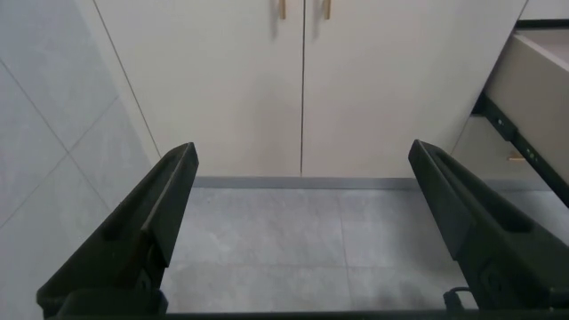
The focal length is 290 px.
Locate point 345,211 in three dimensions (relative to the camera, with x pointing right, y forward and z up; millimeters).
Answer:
(204, 953, -154)

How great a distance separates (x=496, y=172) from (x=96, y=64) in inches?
42.45

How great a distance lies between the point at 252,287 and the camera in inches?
31.05

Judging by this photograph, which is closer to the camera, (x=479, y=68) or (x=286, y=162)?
(x=479, y=68)

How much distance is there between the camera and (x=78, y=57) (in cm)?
56.5

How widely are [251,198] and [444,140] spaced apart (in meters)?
0.620

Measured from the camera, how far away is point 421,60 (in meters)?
0.609

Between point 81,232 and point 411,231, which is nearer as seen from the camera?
point 81,232

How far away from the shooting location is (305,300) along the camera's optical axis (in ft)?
2.492

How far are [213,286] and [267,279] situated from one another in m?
0.147

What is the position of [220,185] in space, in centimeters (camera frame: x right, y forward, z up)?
(-22.5, 103.7, -7.6)

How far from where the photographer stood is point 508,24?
0.548 meters

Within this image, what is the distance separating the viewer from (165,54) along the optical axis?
24.64 inches

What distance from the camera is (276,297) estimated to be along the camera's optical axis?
76.6 cm

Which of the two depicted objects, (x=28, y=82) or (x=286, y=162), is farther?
(x=286, y=162)

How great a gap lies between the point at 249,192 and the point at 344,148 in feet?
1.302

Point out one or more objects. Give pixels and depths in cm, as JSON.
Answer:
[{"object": "grey tiled floor", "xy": [266, 240], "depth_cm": 89.1}]

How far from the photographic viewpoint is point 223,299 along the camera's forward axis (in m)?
0.769
